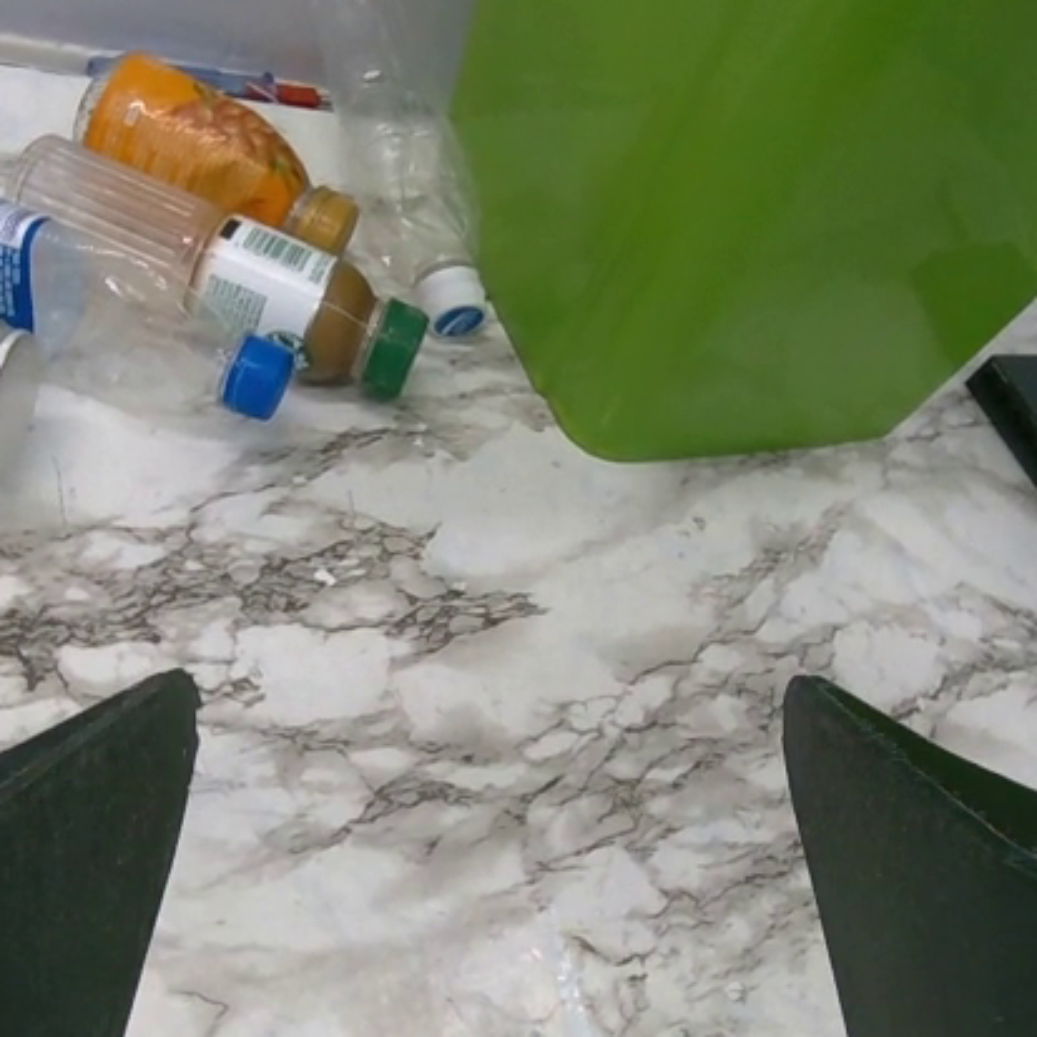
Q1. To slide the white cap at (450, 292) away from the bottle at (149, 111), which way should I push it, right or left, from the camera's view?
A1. right

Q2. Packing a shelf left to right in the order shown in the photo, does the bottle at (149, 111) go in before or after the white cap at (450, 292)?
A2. before

